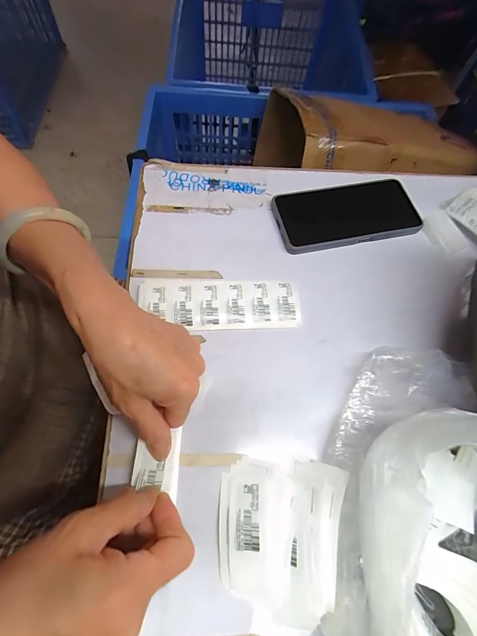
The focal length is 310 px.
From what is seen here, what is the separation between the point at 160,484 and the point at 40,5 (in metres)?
2.11

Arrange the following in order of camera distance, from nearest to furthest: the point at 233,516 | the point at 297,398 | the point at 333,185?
the point at 233,516
the point at 297,398
the point at 333,185

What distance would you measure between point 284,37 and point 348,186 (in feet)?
4.69

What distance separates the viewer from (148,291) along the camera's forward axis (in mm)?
304

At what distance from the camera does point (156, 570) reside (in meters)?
0.17

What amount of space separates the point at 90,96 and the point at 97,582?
1797mm

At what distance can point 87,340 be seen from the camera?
0.655ft

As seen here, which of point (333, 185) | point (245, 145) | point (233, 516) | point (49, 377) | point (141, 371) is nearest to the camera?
point (141, 371)

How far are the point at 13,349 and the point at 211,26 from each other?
163.6 centimetres

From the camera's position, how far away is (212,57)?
4.666 feet

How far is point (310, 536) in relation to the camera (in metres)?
0.22

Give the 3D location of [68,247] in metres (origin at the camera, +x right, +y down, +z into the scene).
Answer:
(-0.127, -0.053, 0.229)

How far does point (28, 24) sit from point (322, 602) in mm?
2141

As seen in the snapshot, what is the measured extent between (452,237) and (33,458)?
0.51 metres

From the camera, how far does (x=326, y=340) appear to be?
0.30 meters

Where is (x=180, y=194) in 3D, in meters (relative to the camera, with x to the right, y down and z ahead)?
(-0.068, -0.146, 0.363)

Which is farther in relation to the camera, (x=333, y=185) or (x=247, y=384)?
(x=333, y=185)

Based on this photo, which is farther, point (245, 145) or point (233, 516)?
point (245, 145)

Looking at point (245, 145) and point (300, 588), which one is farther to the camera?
point (245, 145)

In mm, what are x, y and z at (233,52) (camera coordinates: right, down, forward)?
(-22, -1203, 1390)

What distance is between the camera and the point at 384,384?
26.3cm

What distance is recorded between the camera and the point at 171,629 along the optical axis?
8.38 inches

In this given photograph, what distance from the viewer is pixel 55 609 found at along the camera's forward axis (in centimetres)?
14.4
